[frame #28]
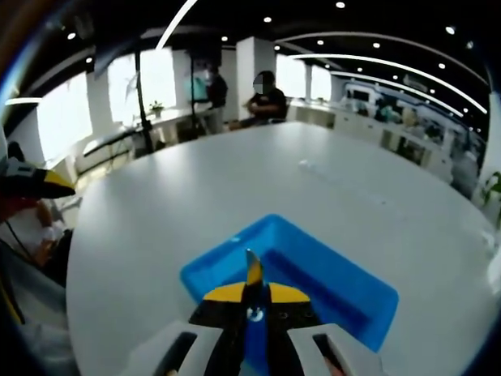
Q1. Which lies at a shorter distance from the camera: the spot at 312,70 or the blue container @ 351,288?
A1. blue container @ 351,288

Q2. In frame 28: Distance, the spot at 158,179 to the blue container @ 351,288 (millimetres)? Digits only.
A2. 448

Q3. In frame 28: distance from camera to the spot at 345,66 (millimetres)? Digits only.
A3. 3324

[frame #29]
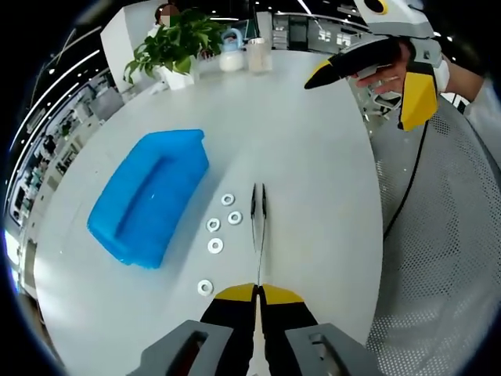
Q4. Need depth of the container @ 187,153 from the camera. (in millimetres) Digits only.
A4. 172

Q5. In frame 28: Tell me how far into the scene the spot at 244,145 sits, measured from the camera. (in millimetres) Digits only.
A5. 590

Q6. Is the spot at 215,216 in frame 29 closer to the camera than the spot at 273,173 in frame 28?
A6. Yes

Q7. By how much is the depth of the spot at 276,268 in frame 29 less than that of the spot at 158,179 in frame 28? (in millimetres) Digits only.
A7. 248

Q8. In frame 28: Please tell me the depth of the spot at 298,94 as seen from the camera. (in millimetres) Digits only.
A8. 3911

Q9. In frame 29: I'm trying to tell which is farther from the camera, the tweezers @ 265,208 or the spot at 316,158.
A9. spot at 316,158

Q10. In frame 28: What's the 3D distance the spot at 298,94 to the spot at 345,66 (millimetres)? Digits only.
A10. 1740

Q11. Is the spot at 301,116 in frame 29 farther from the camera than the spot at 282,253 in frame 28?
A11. Yes

